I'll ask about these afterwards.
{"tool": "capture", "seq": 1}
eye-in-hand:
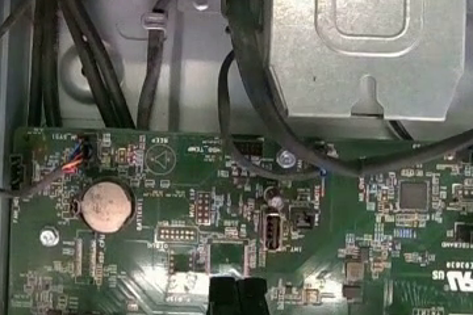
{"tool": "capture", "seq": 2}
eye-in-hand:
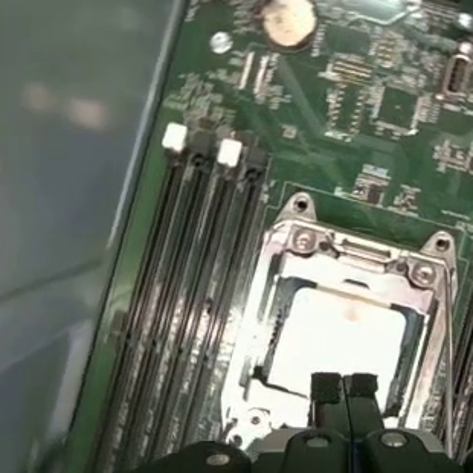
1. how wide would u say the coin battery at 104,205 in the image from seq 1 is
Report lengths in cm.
roughly 2.1 cm
